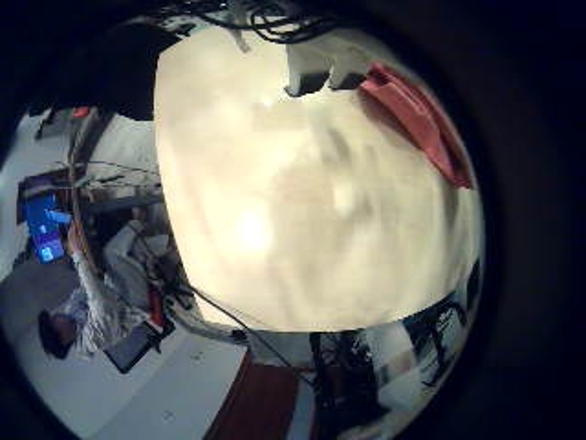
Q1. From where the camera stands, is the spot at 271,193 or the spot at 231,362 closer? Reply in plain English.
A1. In the depth comparison of the spot at 271,193 and the spot at 231,362, the closer one is the spot at 271,193.

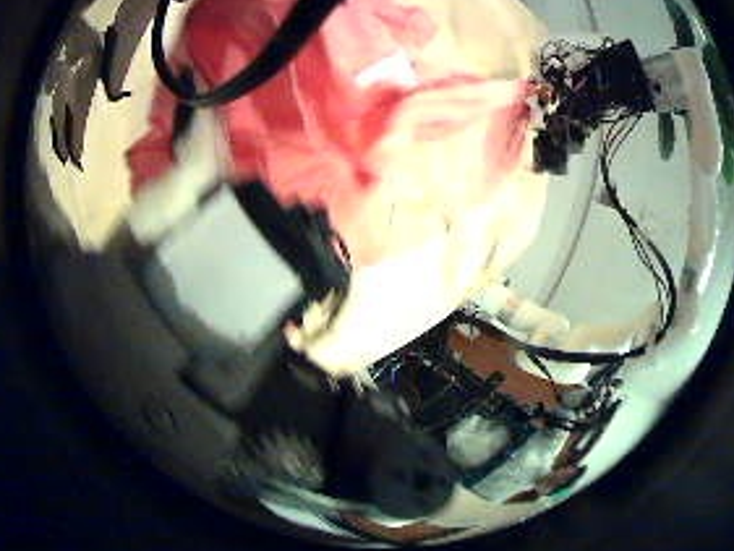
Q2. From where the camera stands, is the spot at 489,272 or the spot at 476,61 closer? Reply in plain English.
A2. In the depth comparison of the spot at 489,272 and the spot at 476,61, the closer one is the spot at 476,61.

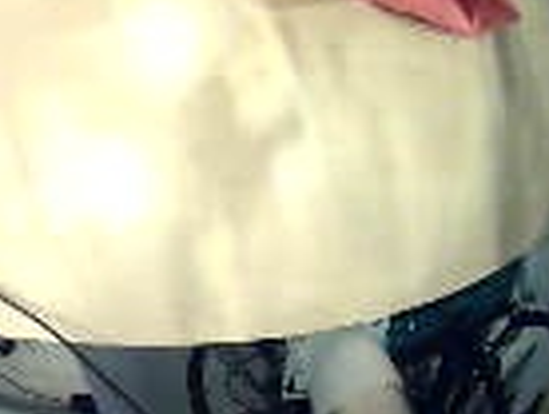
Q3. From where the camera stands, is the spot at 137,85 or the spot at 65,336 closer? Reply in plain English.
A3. In the depth comparison of the spot at 137,85 and the spot at 65,336, the closer one is the spot at 137,85.

